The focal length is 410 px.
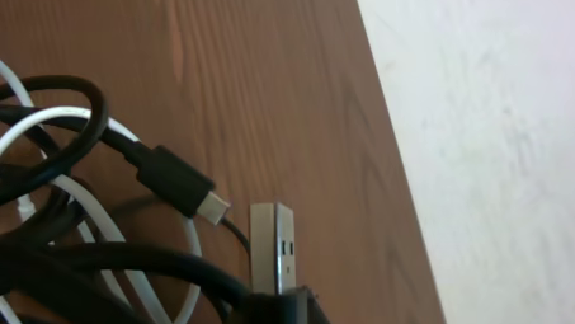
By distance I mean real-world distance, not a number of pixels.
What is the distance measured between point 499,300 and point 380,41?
375mm

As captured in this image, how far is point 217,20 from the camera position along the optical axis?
1.152 ft

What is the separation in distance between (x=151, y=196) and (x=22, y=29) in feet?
0.385

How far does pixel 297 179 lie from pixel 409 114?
25.1cm

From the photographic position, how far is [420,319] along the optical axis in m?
0.509

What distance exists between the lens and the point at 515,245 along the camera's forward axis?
50.4cm

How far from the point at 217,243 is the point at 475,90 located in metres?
0.382

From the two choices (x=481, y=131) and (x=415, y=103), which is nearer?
(x=481, y=131)

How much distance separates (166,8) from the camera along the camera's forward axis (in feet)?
1.019

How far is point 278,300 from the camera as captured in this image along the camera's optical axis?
74 millimetres

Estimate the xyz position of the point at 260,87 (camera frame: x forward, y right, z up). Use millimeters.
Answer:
(374, -24, 67)

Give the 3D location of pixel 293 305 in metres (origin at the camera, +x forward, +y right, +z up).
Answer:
(0.074, 0.001, -0.026)

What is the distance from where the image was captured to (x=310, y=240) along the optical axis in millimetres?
378

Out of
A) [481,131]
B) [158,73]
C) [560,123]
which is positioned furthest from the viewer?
[481,131]

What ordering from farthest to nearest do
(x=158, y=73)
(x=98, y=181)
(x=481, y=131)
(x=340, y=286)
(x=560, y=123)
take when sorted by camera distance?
(x=481, y=131)
(x=560, y=123)
(x=340, y=286)
(x=158, y=73)
(x=98, y=181)

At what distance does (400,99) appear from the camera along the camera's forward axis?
1.865ft

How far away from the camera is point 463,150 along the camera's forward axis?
20.76 inches

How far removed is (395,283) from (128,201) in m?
0.345

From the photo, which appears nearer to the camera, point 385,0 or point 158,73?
point 158,73

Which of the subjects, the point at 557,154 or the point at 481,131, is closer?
the point at 557,154

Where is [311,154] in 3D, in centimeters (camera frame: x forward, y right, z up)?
(41.2, 2.4, 0.7)

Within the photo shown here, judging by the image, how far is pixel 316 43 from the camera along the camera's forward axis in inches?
18.44

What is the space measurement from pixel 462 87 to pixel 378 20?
0.145m
